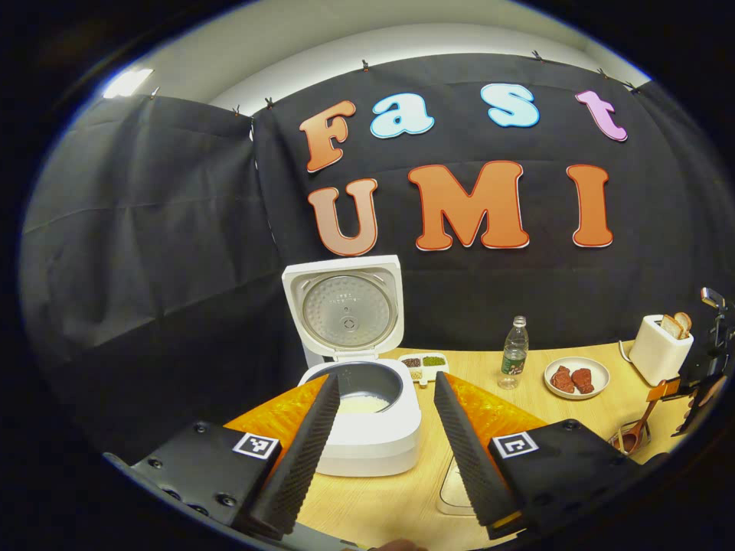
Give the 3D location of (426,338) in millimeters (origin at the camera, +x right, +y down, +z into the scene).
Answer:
(226, 276, 892)

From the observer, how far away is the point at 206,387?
26.28 inches

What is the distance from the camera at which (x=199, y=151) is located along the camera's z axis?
74.1cm

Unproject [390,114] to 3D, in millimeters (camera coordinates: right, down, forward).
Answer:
(74, -684, 724)

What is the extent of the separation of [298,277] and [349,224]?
51.3 cm

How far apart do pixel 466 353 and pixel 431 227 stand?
0.504m

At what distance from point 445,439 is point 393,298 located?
14.94 inches

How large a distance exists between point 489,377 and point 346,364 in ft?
1.355

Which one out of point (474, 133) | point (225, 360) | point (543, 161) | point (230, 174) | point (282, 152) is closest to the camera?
point (543, 161)

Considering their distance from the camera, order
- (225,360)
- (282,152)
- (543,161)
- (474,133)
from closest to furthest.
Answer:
(543,161) → (474,133) → (225,360) → (282,152)

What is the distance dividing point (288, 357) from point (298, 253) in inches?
23.45

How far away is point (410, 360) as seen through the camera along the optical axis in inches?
30.43

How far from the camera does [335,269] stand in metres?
0.483

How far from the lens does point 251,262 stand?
96.8 centimetres

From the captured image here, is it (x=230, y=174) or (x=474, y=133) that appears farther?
(x=230, y=174)

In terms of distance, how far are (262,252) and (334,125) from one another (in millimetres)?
715

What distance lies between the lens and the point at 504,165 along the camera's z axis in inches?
23.26

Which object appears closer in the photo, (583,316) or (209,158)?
(583,316)

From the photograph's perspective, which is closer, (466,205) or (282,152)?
(466,205)

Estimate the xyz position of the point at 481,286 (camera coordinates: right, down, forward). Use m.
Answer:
(0.371, 0.041, 0.738)

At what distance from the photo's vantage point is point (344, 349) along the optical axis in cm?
57.3

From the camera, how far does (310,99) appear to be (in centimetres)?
87.4

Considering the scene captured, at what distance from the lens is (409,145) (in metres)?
0.728
